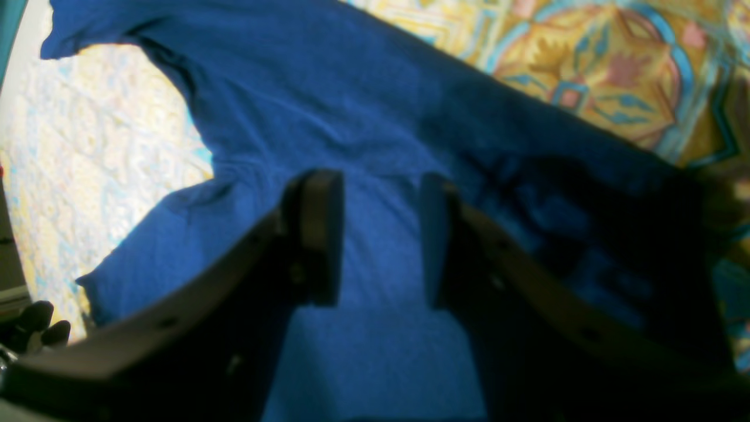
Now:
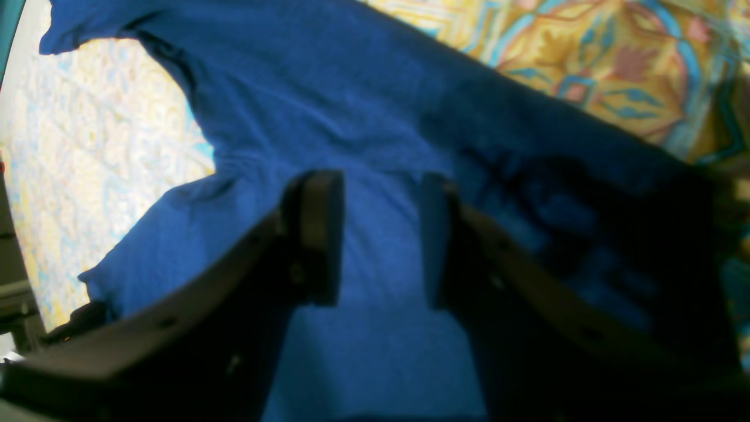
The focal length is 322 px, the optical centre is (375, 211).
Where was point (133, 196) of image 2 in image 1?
[131, 200]
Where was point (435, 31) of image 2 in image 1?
[432, 39]
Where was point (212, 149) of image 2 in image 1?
[211, 154]
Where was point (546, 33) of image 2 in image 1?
[541, 40]
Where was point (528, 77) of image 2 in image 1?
[523, 84]
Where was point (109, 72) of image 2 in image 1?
[110, 77]
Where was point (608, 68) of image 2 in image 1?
[601, 74]
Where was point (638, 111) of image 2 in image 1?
[630, 116]
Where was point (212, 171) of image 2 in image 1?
[210, 176]
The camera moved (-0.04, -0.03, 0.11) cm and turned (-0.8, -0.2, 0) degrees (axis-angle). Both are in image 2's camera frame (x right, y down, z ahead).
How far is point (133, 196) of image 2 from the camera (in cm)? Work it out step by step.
In image 1: (131, 200)
Lens distortion: small
Without the rotation = (131, 200) rotated by (0.8, 0.2, 0) degrees = (133, 196)
Parallax in x = 133 - 133 = 0 px, too small to triangulate
Depth by eye ≈ 40.8 cm
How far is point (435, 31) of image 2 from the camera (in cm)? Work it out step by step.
In image 1: (432, 39)
Lens distortion: small
Without the rotation = (432, 39) rotated by (0.8, 0.2, 0) degrees = (434, 33)
Parallax in y = 33 - 31 = 2 px, too small to triangulate
Depth by eye ≈ 17.9 cm
